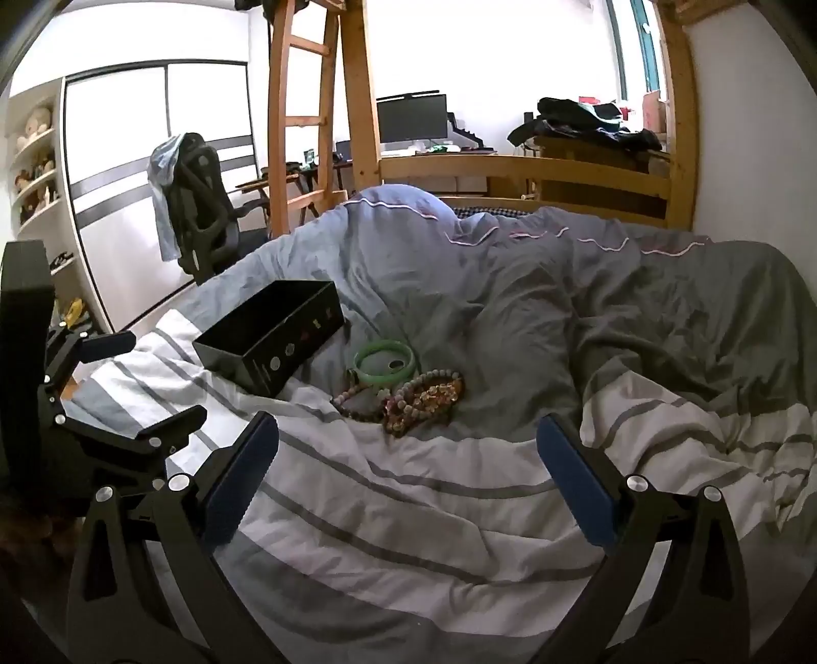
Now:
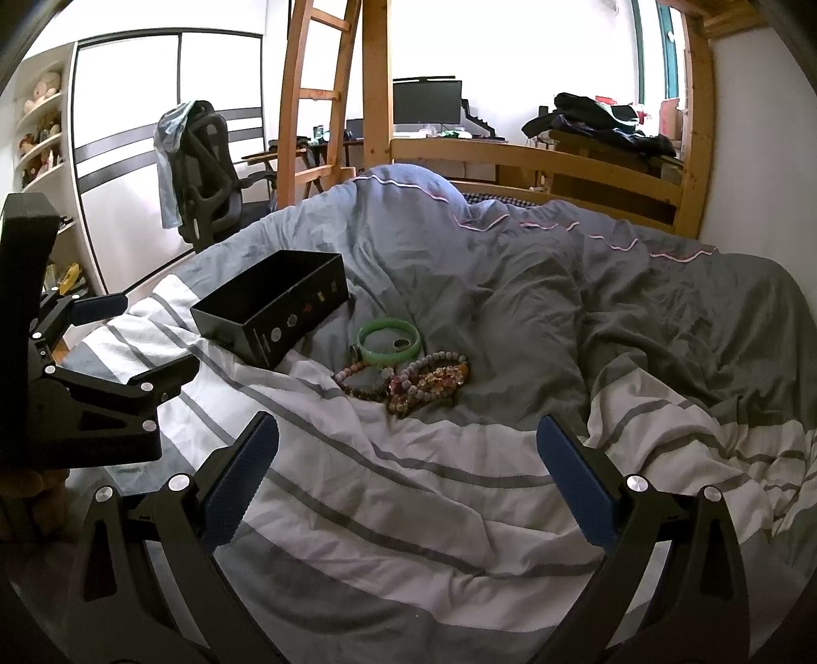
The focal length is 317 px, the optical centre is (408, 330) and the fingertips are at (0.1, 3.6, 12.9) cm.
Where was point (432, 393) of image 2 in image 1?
[427, 411]
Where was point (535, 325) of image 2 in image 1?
[524, 336]
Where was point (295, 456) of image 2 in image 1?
[298, 478]
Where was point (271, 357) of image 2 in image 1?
[271, 385]
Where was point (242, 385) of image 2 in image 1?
[246, 413]
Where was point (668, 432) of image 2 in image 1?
[661, 432]
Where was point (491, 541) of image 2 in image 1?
[489, 550]
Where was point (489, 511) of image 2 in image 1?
[486, 522]
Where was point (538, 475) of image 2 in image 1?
[531, 484]
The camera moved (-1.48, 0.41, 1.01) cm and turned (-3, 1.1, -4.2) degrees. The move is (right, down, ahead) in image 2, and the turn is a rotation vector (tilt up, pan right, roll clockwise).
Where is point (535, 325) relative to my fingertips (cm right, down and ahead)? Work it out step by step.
Same point in image 1: (524, 336)
Lens distortion: too large to triangulate
Depth ~ 29.7 cm
Right of the camera ~ 12.6 cm
Down from the camera ~ -0.5 cm
Offset = (right, down, depth) - fingertips = (12.6, -0.5, 29.7) - (0.1, 3.6, 12.9) = (12.5, -4.1, 16.8) cm
If I closed now, would that point be between the fingertips? no
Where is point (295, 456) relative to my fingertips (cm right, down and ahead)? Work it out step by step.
Same point in image 1: (298, 478)
Lens distortion: too large to triangulate
Depth ~ 23.2 cm
Right of the camera ~ -9.2 cm
Down from the camera ~ 10.3 cm
Offset = (right, down, depth) - fingertips = (-9.2, 10.3, 23.2) - (0.1, 3.6, 12.9) = (-9.3, 6.7, 10.3) cm
If I closed now, would that point be between the fingertips? no
